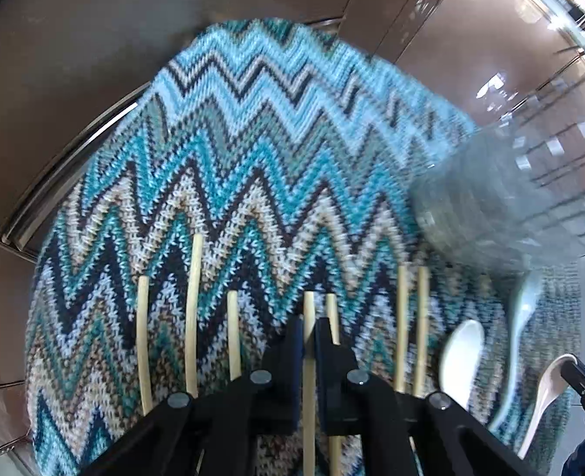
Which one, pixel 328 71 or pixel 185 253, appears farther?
pixel 328 71

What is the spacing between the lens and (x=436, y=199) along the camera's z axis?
0.489 feet

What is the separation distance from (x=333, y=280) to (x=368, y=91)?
0.175 metres

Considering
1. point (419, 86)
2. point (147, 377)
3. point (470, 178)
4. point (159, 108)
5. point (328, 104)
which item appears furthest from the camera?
point (419, 86)

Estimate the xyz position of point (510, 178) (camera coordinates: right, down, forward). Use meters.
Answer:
(0.105, -0.031, 0.096)

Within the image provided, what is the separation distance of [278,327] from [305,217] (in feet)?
0.202

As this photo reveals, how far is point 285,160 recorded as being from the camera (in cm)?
15.8

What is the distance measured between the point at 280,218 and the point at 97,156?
124 mm

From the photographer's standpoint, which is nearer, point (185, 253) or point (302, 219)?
point (185, 253)

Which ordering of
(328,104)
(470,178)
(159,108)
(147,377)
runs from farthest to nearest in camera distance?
(328,104), (159,108), (470,178), (147,377)

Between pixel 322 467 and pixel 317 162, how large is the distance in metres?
0.179

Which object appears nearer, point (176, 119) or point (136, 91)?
point (176, 119)

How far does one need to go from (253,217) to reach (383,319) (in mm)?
92

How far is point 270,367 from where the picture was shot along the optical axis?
81 millimetres

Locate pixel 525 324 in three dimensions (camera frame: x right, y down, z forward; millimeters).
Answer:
(217, 78, 168)

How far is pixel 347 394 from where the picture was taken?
68 millimetres

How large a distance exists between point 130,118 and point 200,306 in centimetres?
13.2

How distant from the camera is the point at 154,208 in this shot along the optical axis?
128 mm

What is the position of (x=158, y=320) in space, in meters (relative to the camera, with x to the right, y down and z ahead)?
(-0.065, 0.038, 0.111)

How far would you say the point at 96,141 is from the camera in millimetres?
183

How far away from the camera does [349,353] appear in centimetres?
8.9

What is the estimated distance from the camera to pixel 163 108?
0.149m

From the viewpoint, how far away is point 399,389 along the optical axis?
12.6 centimetres
